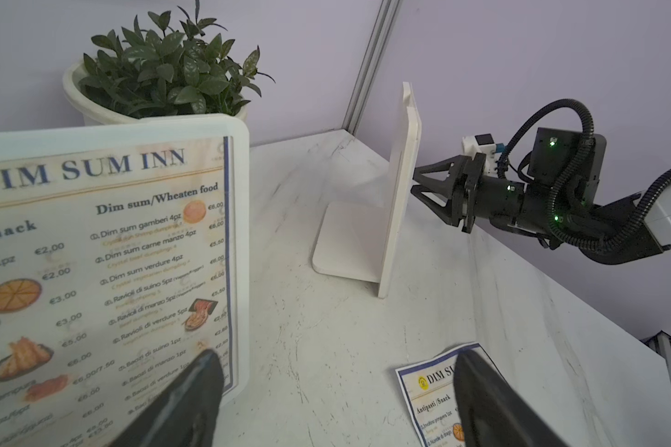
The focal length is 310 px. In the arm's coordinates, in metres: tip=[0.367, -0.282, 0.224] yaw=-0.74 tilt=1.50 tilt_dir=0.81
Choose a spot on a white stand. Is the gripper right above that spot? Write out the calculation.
White stand: pixel (355, 250)
Spot straight below the gripper: below the image
Error right in the image ≈ 0.078 m
Error up in the image ≈ 0.288 m
Image right, in the arm's axes = (cos(yaw), sin(yaw)) = (cos(-0.74), sin(-0.74)) = (0.738, -0.674)
Image up, in the arm's axes = (-sin(yaw), cos(yaw)) = (0.674, 0.738)
Move = error right × image right + error up × image up = 0.078 × (0.738, -0.674) + 0.288 × (0.674, 0.738) = (0.252, 0.160) m
Target = tip + move = (0.367, -0.282) + (0.252, 0.160) = (0.619, -0.122) m
Length of the move = √(0.252² + 0.160²) = 0.299 m
Lined up (within 0.02 m)? 0.299 ≥ 0.02, so no
